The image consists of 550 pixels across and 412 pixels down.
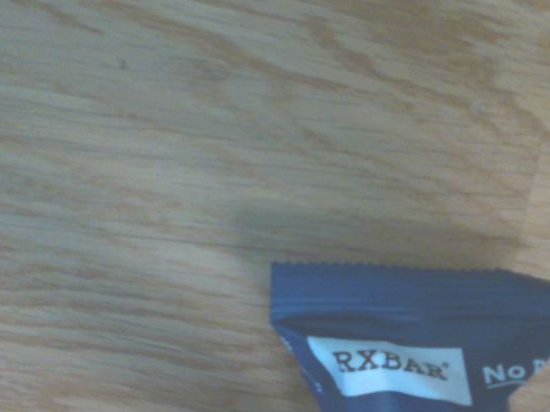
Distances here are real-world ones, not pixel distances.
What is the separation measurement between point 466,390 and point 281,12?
0.297ft

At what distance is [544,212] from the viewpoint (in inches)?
5.83

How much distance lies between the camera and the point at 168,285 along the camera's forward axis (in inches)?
5.72

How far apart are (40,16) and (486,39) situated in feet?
0.334

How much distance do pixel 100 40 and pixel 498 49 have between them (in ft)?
0.299

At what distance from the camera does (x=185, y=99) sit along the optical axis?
5.75 inches

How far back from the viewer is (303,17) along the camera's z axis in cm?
14.7

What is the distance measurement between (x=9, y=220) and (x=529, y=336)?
11.4 centimetres

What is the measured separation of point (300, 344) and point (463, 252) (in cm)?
4.6

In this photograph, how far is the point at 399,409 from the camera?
12.1 cm

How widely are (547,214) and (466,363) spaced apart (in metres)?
0.044

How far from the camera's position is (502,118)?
14.8cm

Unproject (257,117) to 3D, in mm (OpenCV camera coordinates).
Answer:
(-4, -20, 146)

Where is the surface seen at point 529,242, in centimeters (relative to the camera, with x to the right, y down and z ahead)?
(5.9, 0.8, 14.8)

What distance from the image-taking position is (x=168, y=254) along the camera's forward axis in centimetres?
14.5

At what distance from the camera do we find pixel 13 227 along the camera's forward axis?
14.4cm

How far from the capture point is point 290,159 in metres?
0.147

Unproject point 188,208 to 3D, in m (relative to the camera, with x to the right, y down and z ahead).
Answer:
(-0.020, 0.001, 0.146)
